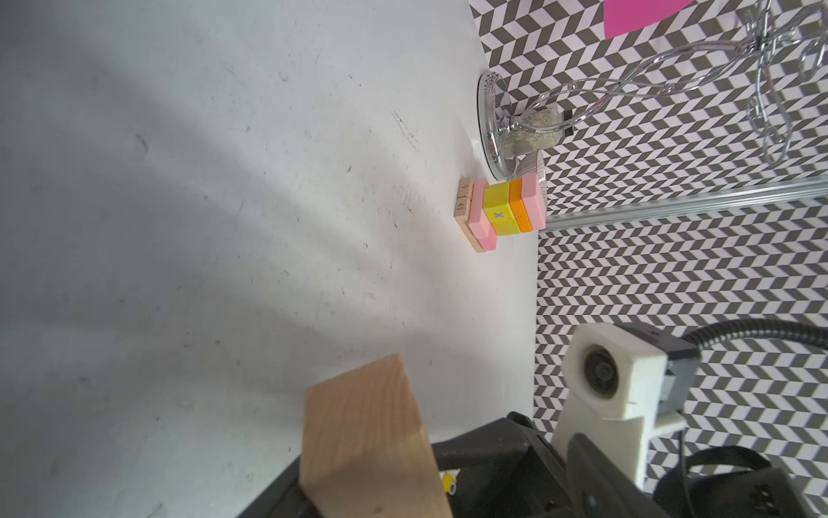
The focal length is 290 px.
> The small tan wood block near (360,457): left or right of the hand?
left
